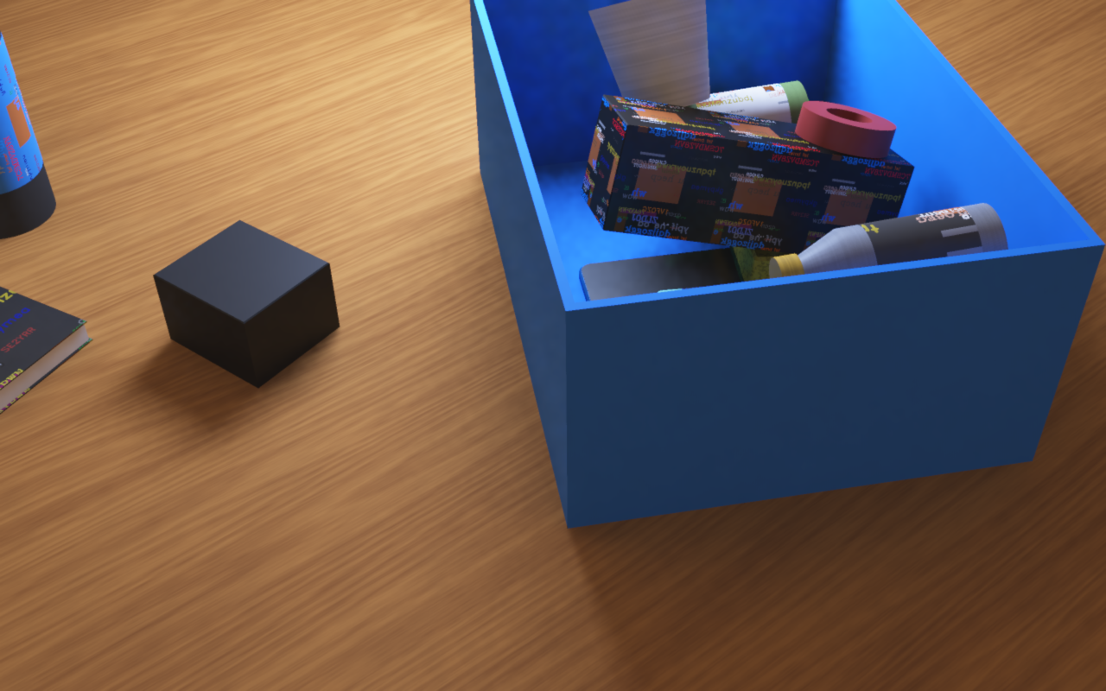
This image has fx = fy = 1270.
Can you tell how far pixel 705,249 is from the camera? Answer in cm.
97.2 cm
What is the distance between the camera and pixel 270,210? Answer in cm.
102.5 cm
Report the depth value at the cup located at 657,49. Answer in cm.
85.5 cm
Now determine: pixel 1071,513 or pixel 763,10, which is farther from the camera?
pixel 763,10
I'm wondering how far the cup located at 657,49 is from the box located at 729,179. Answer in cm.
10.6 cm
